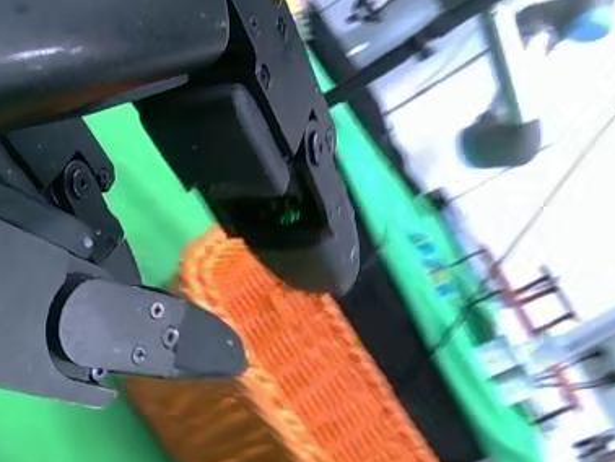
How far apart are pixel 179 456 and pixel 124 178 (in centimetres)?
22.4

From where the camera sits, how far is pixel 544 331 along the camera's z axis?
42.88 inches

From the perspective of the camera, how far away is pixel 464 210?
200.2cm

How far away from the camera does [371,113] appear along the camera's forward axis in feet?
4.333

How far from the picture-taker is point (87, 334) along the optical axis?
10.1cm

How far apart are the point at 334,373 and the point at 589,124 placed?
170.7cm

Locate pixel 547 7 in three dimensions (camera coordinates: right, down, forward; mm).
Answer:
(597, -560, 1659)

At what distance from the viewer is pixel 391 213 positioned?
1.054 metres

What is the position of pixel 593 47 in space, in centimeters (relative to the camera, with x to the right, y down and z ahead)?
(80.3, -51.8, 188.6)

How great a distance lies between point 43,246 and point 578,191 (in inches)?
80.91

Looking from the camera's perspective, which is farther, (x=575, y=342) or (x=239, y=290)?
(x=575, y=342)

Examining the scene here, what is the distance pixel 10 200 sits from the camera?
92 millimetres

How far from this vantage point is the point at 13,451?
273mm

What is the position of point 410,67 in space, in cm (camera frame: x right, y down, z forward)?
(29.4, -47.3, 188.9)

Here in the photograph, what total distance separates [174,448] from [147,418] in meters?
0.023

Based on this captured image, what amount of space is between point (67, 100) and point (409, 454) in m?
0.481

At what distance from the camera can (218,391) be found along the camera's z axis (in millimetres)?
323

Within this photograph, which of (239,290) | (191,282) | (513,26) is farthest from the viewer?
(513,26)

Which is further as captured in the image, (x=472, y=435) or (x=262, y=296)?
(x=472, y=435)

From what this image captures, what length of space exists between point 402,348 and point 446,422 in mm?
143

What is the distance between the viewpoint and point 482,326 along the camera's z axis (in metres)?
1.176

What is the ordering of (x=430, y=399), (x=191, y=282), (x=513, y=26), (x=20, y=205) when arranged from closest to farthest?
(x=20, y=205), (x=191, y=282), (x=430, y=399), (x=513, y=26)

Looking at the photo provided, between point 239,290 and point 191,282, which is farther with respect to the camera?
point 239,290
